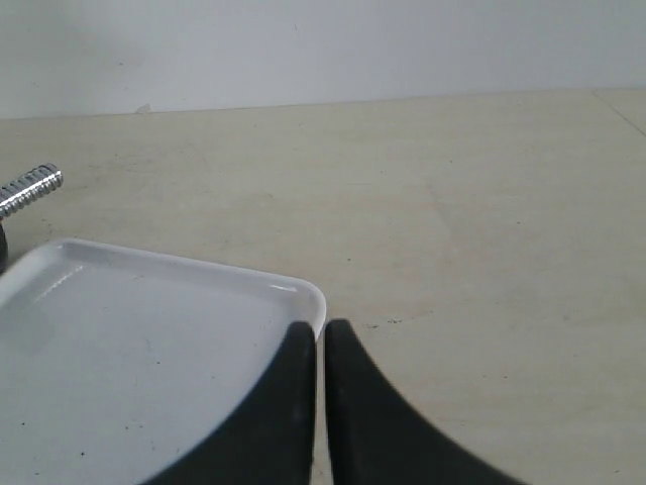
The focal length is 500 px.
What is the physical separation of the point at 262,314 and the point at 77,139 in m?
0.404

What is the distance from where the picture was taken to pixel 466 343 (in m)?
0.333

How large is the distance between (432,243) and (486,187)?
0.355 ft

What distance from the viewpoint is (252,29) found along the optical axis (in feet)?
2.024

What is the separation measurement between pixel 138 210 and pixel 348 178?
0.211 meters

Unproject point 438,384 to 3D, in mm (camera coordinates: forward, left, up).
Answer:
(309, -72, -101)

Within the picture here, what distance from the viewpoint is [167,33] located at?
619 millimetres

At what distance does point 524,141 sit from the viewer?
1.839 feet

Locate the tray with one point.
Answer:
[151, 344]

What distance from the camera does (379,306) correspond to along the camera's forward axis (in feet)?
1.198

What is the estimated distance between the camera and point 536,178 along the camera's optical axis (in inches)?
19.55

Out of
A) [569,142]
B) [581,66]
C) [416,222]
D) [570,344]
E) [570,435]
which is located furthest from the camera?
[581,66]

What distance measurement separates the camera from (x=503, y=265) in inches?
15.55

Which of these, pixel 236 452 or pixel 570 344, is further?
pixel 570 344

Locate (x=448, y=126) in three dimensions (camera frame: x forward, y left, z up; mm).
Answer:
(601, -153, 113)

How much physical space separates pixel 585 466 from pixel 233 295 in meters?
0.248

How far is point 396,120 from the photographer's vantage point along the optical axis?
2.050ft

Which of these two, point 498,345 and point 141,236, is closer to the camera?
point 498,345
